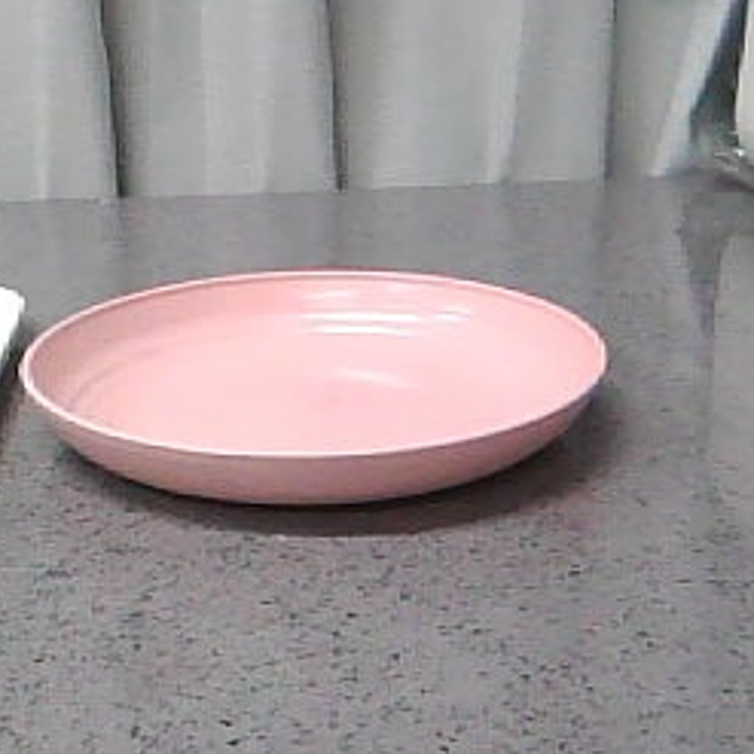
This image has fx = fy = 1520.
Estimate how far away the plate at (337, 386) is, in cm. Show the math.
Physical span ~ 18.8 cm
Edge pixels: (35, 401), (603, 374)
Span in pixels = sqrt((603 - 35)**2 + (401 - 374)**2) = 569 px
Distance = focal length * physical span / span in pixels = 1520 * 18.8 / 569 = 50.2 cm
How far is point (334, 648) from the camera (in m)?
0.39
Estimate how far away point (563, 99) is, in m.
0.87
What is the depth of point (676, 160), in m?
0.88
